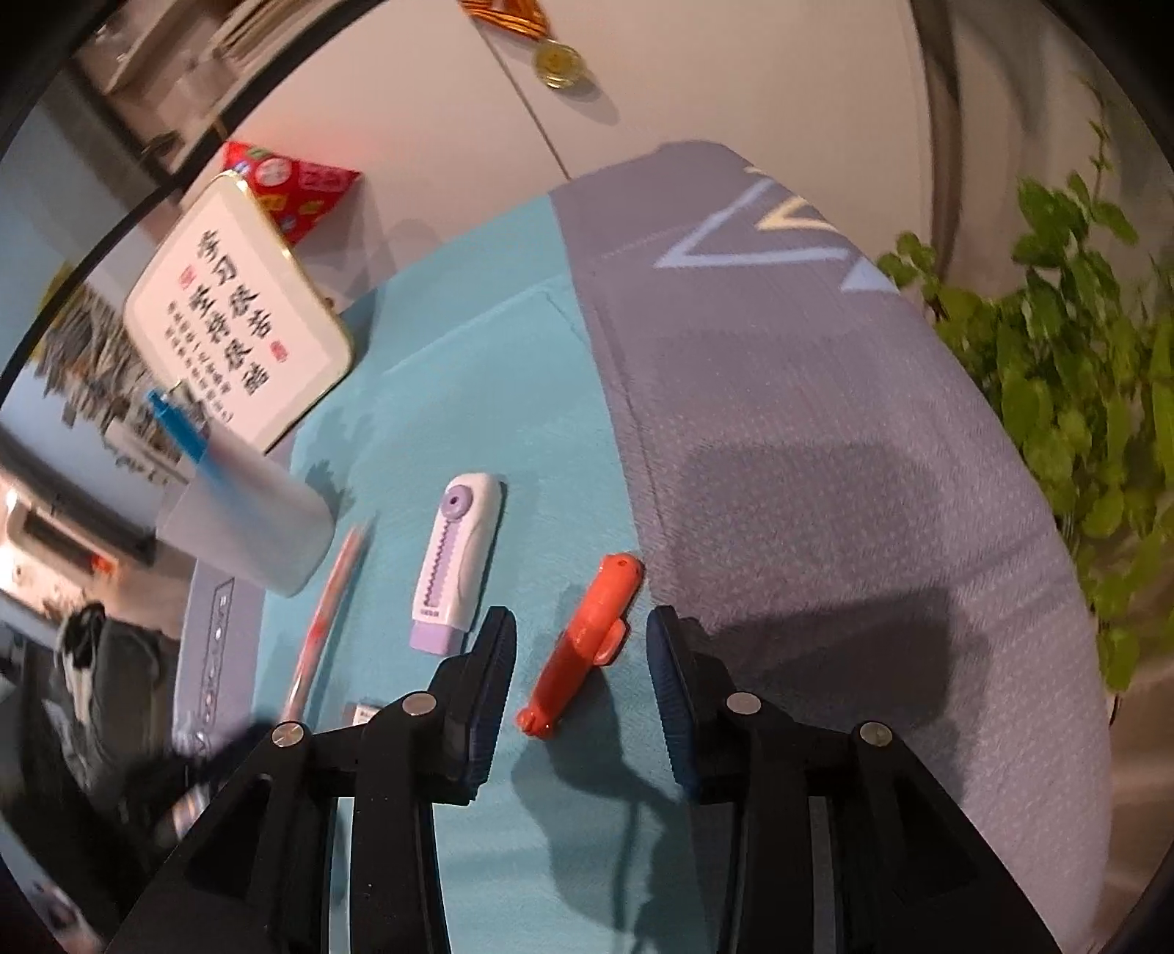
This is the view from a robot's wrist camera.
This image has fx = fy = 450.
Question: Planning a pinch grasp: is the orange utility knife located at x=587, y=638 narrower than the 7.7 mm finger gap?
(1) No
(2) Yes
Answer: 1

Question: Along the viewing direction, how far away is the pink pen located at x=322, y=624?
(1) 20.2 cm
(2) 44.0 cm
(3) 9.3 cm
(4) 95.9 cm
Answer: 1

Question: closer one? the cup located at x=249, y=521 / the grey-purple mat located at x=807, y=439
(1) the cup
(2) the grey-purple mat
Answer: 2

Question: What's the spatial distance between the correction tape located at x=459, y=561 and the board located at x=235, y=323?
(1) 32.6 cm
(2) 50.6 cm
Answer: 1

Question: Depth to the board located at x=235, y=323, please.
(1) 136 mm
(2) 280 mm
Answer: 2

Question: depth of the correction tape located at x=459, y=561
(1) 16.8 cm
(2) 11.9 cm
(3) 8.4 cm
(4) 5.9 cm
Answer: 1

